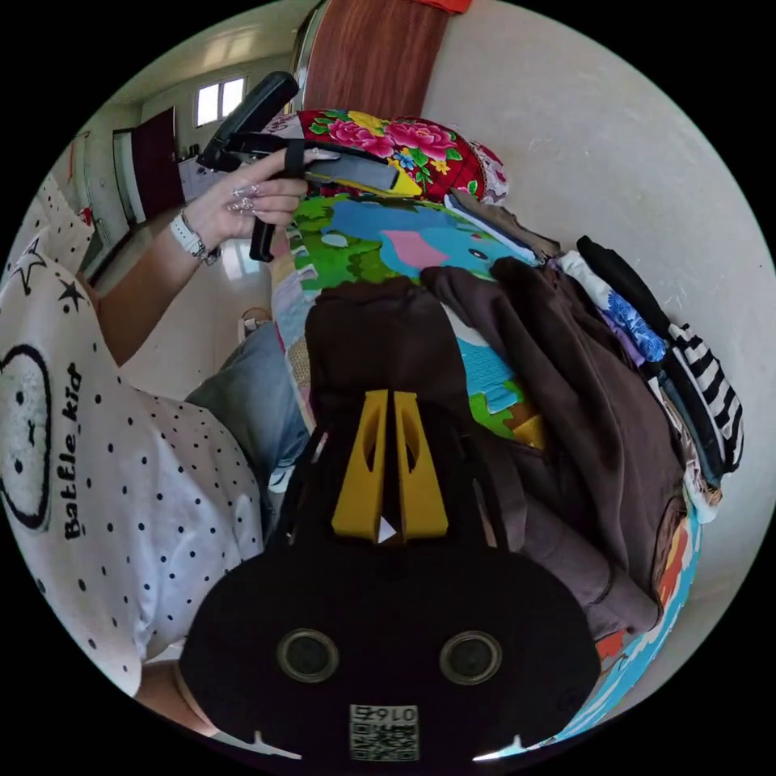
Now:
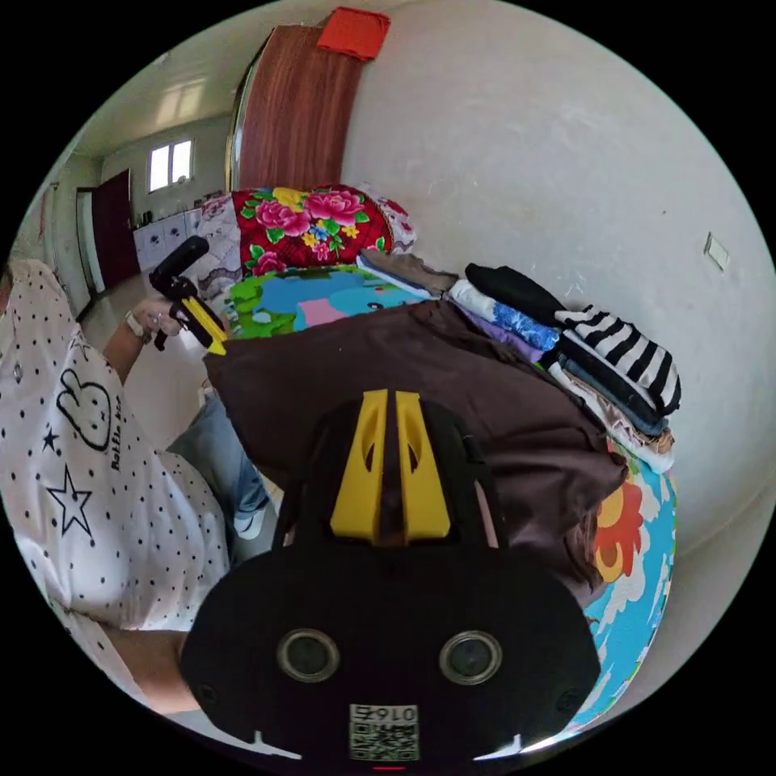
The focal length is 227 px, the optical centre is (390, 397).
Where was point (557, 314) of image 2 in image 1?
[671, 328]
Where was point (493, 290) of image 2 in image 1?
[608, 275]
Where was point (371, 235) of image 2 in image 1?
[463, 176]
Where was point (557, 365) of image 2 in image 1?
[656, 381]
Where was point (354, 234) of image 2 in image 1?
[444, 170]
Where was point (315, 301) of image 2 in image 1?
[404, 233]
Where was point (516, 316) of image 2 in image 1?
[632, 313]
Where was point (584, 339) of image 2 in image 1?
[690, 365]
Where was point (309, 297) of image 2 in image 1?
[395, 227]
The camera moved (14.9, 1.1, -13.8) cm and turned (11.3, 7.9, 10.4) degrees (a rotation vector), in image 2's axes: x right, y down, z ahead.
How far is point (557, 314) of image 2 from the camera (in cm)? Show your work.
In image 1: (671, 328)
Lens distortion: too large to triangulate
Depth ≈ 58.4 cm
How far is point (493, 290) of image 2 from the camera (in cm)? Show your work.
In image 1: (608, 275)
Lens distortion: too large to triangulate
Depth ≈ 73.3 cm
